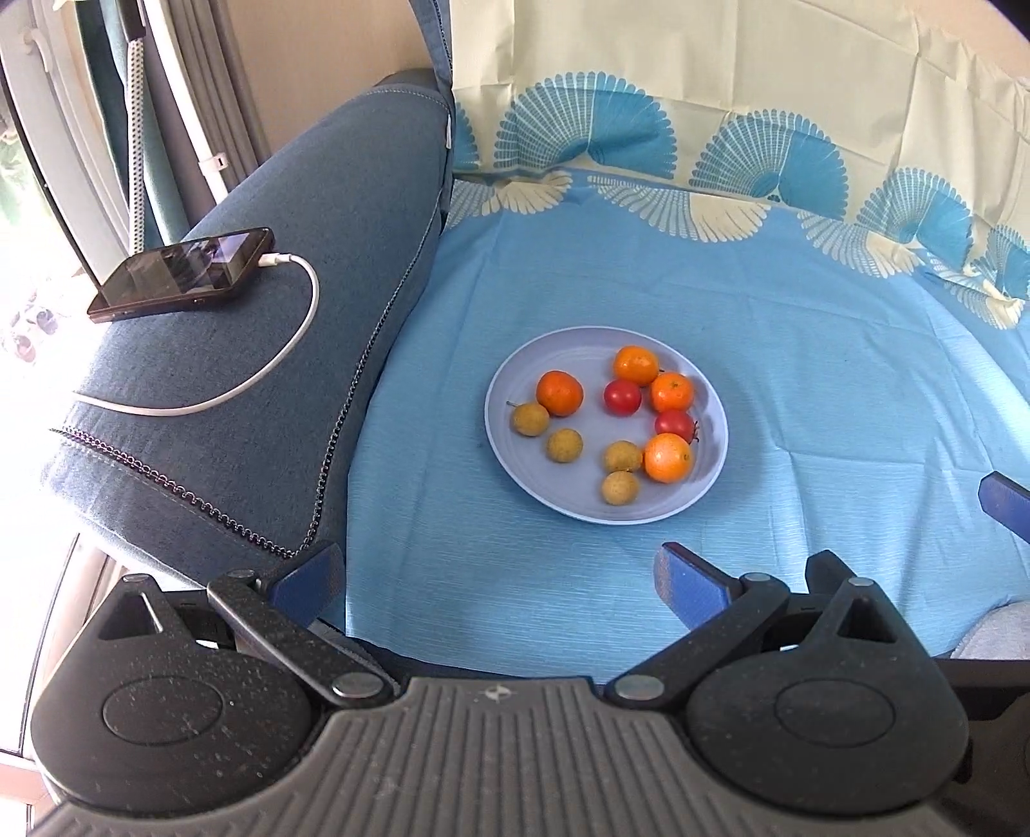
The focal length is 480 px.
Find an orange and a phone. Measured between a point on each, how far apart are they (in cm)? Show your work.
Orange: at (667, 454), depth ≈ 32.8 cm
Phone: at (201, 272), depth ≈ 26.4 cm
Gap in the image plane ≈ 34.3 cm
Depth gap = 32.8 - 26.4 = 6.4 cm
Distance = √(gap in the image plane² + depth gap²) = √(34.3² + 6.4²) = 34.9 cm
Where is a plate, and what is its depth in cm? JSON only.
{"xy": [584, 349], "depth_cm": 41.8}
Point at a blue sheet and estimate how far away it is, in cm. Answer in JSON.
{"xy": [870, 399], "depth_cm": 38.5}
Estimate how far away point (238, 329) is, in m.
0.261
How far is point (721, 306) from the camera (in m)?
0.468
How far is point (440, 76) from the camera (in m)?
0.554
